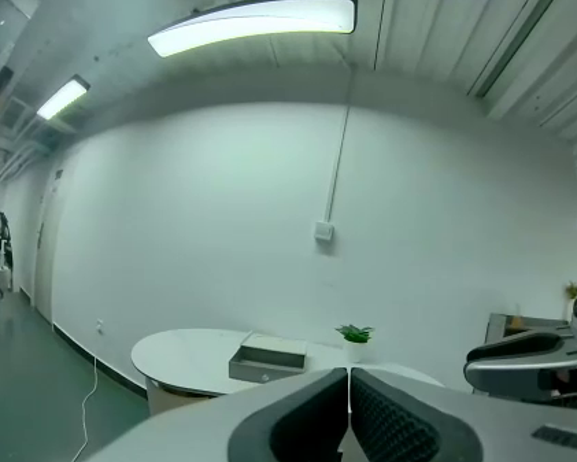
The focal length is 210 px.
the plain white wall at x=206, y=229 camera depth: 1.270m.
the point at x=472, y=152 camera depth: 0.934m.
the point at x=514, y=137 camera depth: 0.866m.
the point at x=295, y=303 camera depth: 1.034m.
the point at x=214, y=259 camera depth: 1.214m.
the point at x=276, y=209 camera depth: 1.169m.
